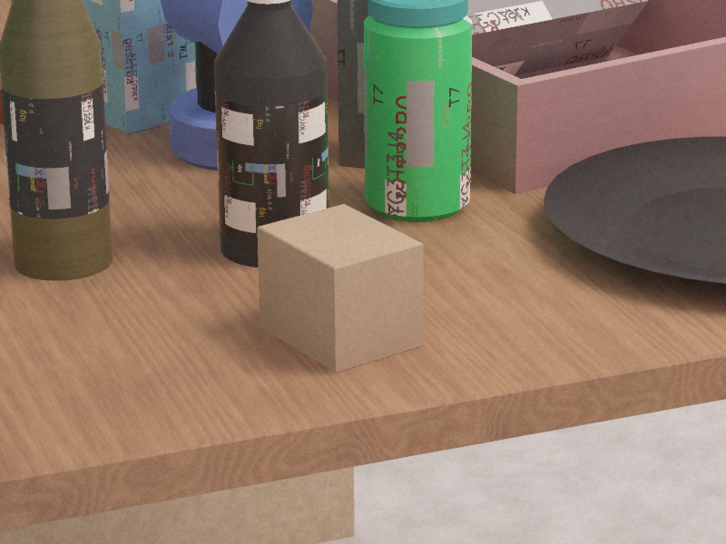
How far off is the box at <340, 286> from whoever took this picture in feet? 4.0
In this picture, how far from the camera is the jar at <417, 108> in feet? 4.6
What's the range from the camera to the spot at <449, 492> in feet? 9.7
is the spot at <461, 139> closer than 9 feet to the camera Yes.
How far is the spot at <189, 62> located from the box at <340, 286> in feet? 1.4
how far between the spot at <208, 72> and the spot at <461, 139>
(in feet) 0.7
